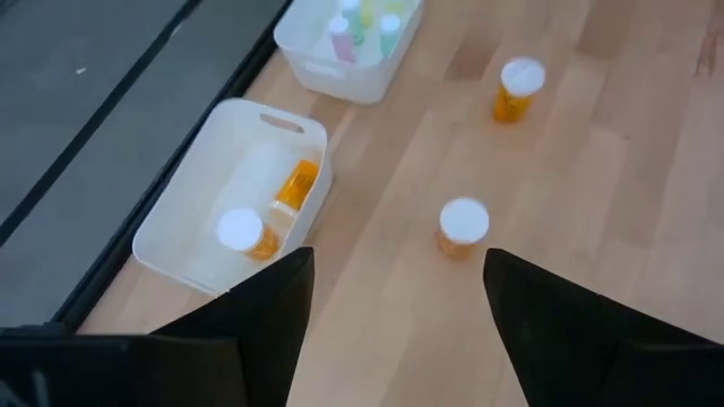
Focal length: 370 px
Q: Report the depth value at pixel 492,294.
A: Around 101 mm.
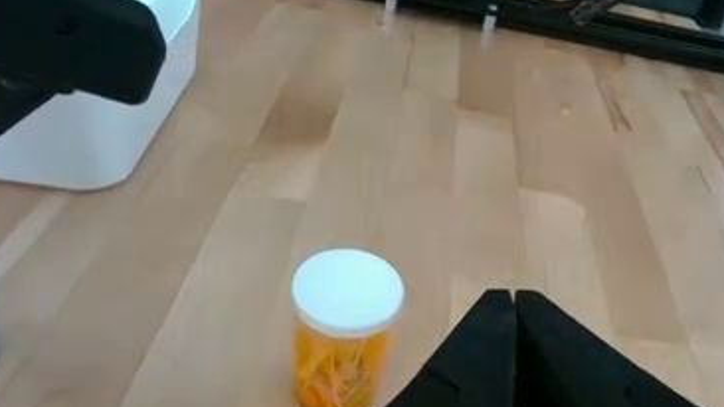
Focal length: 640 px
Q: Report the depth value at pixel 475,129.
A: Around 514 mm.
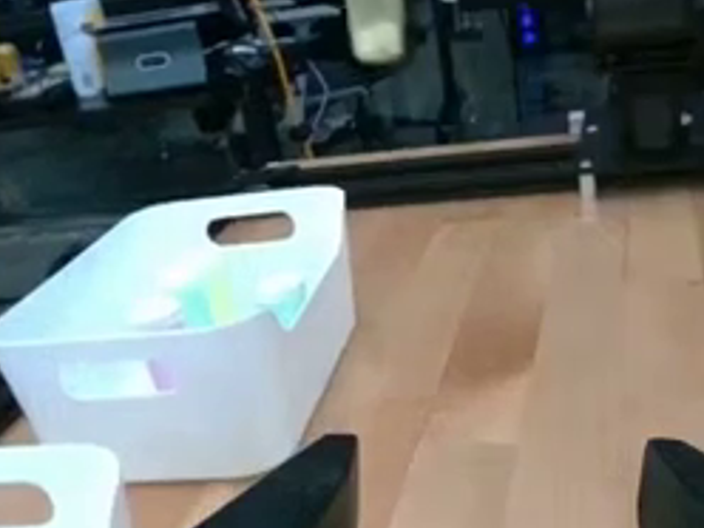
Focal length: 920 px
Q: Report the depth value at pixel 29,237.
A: Around 3583 mm.
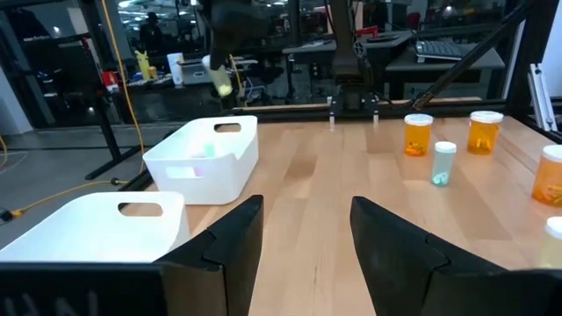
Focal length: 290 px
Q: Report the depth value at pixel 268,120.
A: Around 789 mm.
